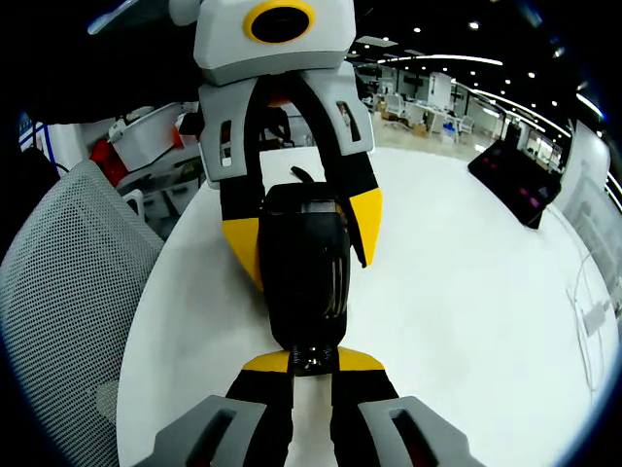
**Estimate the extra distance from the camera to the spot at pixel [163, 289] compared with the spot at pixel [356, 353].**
Behind the spot at pixel [356, 353], at a greater camera distance, sits the spot at pixel [163, 289], by 6.8 centimetres.

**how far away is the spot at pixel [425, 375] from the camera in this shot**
The spot at pixel [425, 375] sits 10.5 centimetres from the camera.

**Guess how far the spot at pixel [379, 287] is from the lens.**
The spot at pixel [379, 287] has a depth from the camera of 15.7 centimetres.

